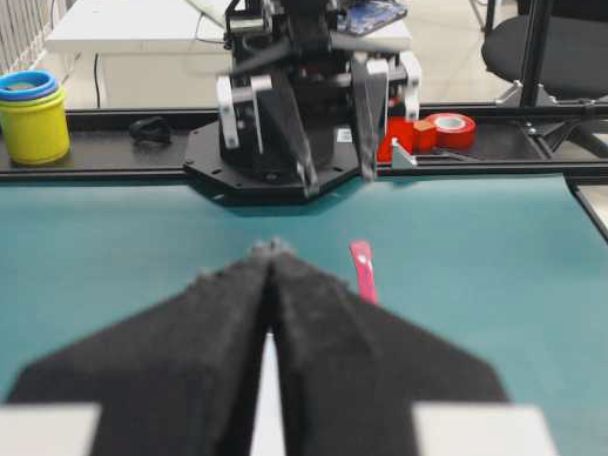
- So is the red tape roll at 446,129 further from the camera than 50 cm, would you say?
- yes
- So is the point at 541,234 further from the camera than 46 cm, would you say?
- yes
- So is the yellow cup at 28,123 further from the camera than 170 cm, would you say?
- no
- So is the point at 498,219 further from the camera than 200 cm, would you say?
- no
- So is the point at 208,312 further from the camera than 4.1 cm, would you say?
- yes
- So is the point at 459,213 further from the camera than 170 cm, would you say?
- no
